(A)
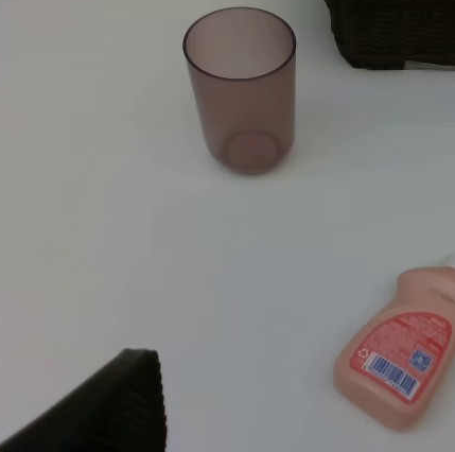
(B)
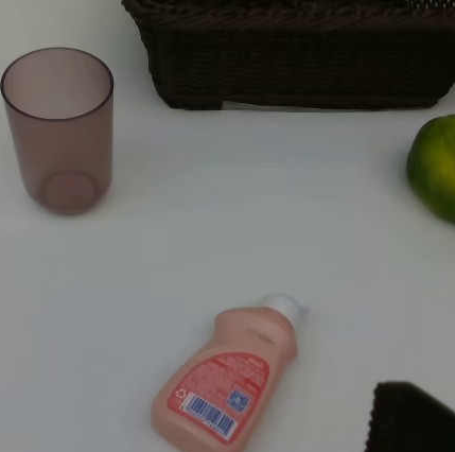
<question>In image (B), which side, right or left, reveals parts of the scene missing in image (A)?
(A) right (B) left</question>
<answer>A</answer>
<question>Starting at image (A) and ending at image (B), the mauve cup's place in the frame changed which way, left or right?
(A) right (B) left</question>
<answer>B</answer>
